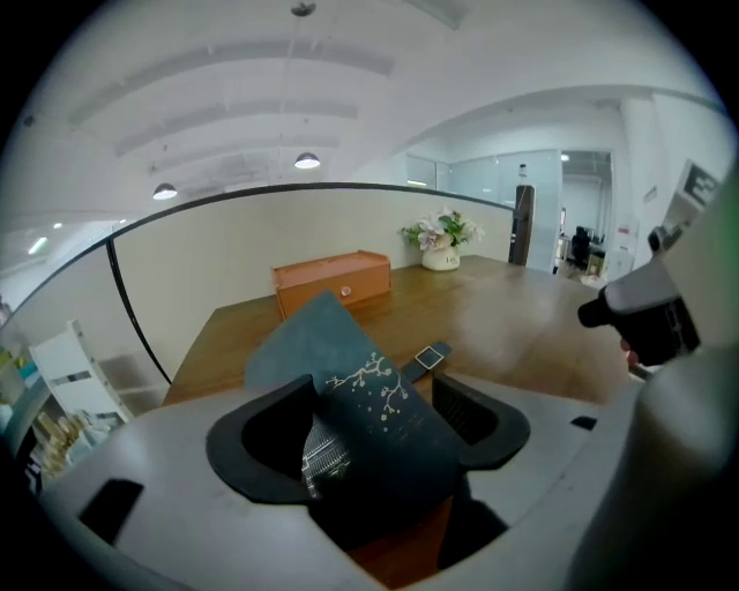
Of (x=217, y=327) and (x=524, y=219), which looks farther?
(x=524, y=219)

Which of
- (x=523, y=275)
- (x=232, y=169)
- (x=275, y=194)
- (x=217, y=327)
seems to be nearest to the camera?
(x=217, y=327)

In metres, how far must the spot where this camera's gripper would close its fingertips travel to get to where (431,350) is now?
0.110

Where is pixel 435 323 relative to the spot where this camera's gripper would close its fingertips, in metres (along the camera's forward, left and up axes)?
(0.156, -0.090, 0.004)

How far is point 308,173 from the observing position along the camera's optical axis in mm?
4262

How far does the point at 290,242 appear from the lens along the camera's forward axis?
40.1cm

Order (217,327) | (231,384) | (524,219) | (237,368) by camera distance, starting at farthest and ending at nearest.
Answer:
(524,219)
(217,327)
(237,368)
(231,384)

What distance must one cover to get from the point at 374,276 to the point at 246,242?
0.318 m

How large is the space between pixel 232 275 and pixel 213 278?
0.052m

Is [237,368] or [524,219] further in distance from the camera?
[524,219]

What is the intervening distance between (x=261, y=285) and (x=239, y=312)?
0.294 feet

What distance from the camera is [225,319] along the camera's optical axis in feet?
1.010

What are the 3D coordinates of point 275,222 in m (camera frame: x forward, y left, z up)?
(0.370, 0.239, 0.171)

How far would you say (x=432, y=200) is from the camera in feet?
1.861

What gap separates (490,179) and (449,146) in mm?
1134

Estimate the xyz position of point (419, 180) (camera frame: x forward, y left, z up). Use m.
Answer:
(3.414, -1.013, 2.508)

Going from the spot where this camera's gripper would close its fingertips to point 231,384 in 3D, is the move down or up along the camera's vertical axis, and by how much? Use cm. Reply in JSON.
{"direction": "down", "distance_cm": 6.0}

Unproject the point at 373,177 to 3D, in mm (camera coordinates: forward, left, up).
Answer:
(3335, 17, 2497)

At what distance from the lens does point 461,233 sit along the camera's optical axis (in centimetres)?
47.5

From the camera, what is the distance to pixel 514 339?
0.205 m

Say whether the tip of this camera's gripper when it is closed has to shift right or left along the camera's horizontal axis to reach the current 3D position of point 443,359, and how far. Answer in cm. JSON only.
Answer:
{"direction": "right", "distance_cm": 7.6}

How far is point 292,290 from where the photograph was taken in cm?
27.7

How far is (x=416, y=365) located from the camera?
7.31 inches

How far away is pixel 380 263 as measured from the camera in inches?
14.54

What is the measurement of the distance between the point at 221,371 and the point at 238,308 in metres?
0.220

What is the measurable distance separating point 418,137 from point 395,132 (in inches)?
19.95

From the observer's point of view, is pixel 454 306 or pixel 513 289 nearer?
pixel 454 306
